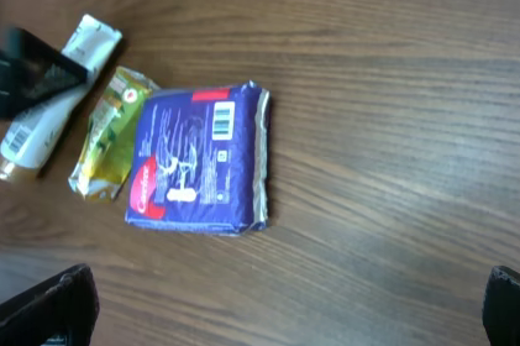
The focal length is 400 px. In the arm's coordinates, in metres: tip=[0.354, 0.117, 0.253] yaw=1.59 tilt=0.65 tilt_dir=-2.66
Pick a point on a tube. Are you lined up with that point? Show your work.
Tube: pixel (29, 141)
Going straight down, the gripper lands at: (388, 222)
Gap right in the picture ~ -0.379 m
Gap up in the picture ~ 0.080 m
Picture right, in the arm's axes = (cos(yaw), sin(yaw)) = (cos(1.59), sin(1.59)) = (-0.019, 1.000)
Picture up, in the arm's axes = (-sin(yaw), cos(yaw)) = (-1.000, -0.019)
Move = gap right * picture right + gap up * picture up = -0.379 * (-0.019, 1.000) + 0.080 * (-1.000, -0.019) = (-0.073, -0.381) m
Target = tip + move = (0.354, 0.117) + (-0.073, -0.381) = (0.281, -0.264) m
Distance to move = sqrt((-0.073)**2 + (-0.381)**2) = 0.388 m
Lined up (within 0.02 m)? 0.388 >= 0.02, so no
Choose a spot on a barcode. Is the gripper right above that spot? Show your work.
Barcode: pixel (224, 106)
Going straight down, the gripper lands at: (388, 222)
Gap right in the picture ~ -0.129 m
Gap up in the picture ~ 0.097 m
Picture right, in the arm's axes = (cos(yaw), sin(yaw)) = (cos(1.59), sin(1.59)) = (-0.019, 1.000)
Picture up, in the arm's axes = (-sin(yaw), cos(yaw)) = (-1.000, -0.019)
Move = gap right * picture right + gap up * picture up = -0.129 * (-0.019, 1.000) + 0.097 * (-1.000, -0.019) = (-0.095, -0.131) m
Target = tip + move = (0.354, 0.117) + (-0.095, -0.131) = (0.259, -0.014) m
Distance to move = sqrt((-0.095)**2 + (-0.131)**2) = 0.162 m
Lined up (within 0.02 m)? 0.162 >= 0.02, so no
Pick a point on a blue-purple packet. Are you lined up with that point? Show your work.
Blue-purple packet: pixel (199, 160)
Going straight down, the gripper lands at: (388, 222)
Gap right in the picture ~ -0.151 m
Gap up in the picture ~ 0.052 m
Picture right, in the arm's axes = (cos(yaw), sin(yaw)) = (cos(1.59), sin(1.59)) = (-0.019, 1.000)
Picture up, in the arm's axes = (-sin(yaw), cos(yaw)) = (-1.000, -0.019)
Move = gap right * picture right + gap up * picture up = -0.151 * (-0.019, 1.000) + 0.052 * (-1.000, -0.019) = (-0.049, -0.152) m
Target = tip + move = (0.354, 0.117) + (-0.049, -0.152) = (0.305, -0.035) m
Distance to move = sqrt((-0.049)**2 + (-0.152)**2) = 0.160 m
Lined up (within 0.02 m)? 0.160 >= 0.02, so no
